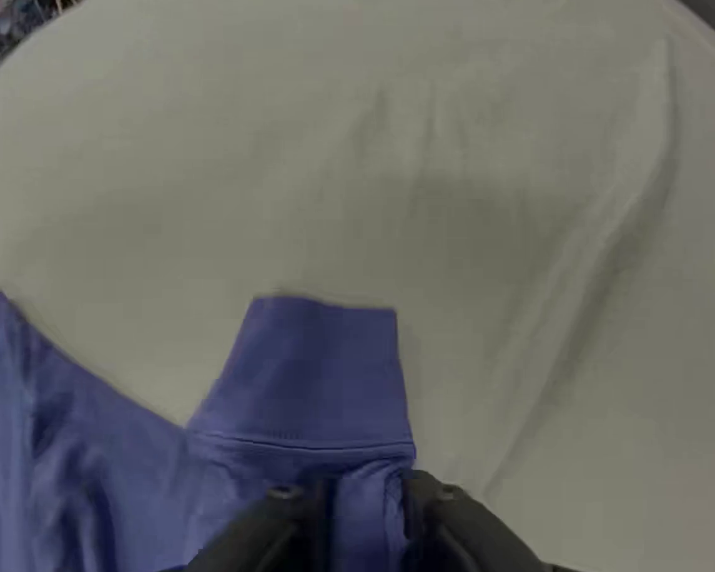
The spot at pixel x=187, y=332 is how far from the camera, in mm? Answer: around 149 mm
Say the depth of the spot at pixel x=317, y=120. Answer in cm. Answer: around 19.9 cm
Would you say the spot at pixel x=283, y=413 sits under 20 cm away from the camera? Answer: yes
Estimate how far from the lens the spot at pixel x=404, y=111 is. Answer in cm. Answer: around 19.6 cm
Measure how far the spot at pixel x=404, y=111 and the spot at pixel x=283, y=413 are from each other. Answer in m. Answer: around 0.178 m
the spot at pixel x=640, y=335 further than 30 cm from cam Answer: no
